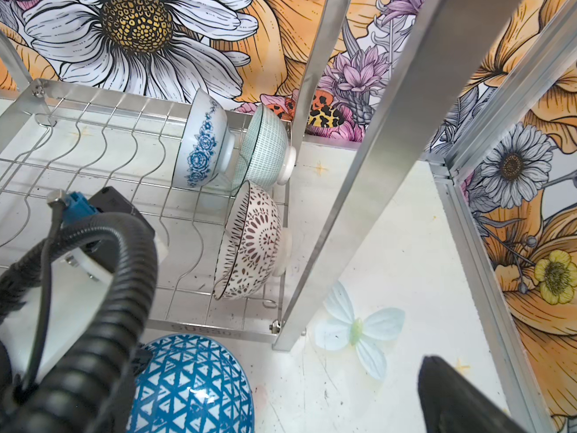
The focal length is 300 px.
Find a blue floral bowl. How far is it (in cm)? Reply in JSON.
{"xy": [206, 145], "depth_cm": 32.7}
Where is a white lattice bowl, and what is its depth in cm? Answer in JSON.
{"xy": [253, 256], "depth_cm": 25.3}
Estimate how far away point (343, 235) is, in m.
0.14
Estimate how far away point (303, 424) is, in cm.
28.9
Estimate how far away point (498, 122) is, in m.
0.48
